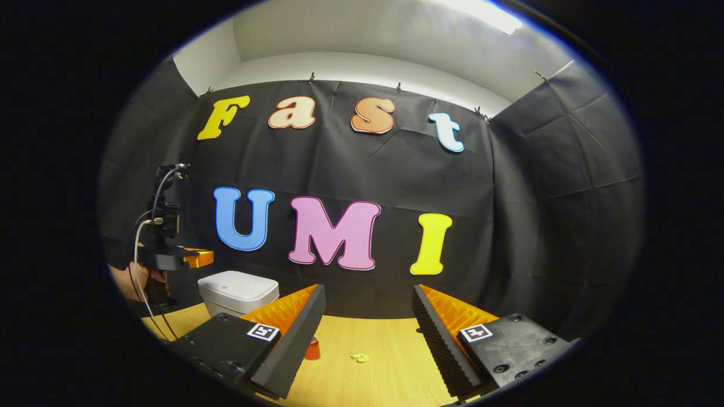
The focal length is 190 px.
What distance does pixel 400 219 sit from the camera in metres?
0.826

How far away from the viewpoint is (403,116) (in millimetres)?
939

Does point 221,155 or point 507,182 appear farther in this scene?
point 507,182

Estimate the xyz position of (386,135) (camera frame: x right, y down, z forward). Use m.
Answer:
(0.125, -0.404, 0.893)

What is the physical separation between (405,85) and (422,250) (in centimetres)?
126.3

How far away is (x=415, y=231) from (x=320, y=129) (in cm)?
73.8

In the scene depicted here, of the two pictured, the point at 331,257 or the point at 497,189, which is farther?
the point at 497,189

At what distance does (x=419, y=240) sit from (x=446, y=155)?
561 mm

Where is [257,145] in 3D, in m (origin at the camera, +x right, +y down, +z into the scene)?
(-0.534, -0.345, 0.792)

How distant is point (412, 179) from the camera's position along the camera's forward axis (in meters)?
0.864

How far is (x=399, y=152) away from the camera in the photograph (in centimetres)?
88.3

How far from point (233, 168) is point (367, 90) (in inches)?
36.47

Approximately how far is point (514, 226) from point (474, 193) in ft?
1.081

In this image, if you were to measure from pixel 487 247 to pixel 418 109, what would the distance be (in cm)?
104.1

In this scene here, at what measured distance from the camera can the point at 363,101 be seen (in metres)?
0.921

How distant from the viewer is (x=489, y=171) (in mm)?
973

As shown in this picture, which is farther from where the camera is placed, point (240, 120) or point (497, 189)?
point (497, 189)

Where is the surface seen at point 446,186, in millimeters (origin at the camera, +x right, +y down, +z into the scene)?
(446, -106, 890)

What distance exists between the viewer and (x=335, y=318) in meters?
0.732

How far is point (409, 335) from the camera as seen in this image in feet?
1.979

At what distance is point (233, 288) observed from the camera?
1.271 ft
